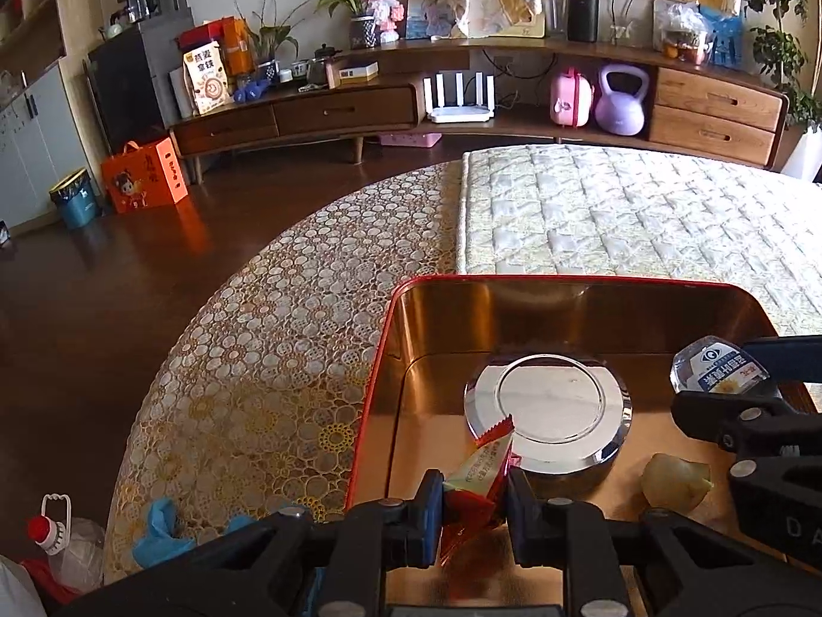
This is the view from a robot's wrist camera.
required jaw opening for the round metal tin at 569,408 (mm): 72
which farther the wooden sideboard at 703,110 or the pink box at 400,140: pink box
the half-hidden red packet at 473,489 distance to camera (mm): 140
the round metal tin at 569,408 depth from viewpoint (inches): 7.5
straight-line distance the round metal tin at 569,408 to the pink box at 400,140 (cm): 175.0
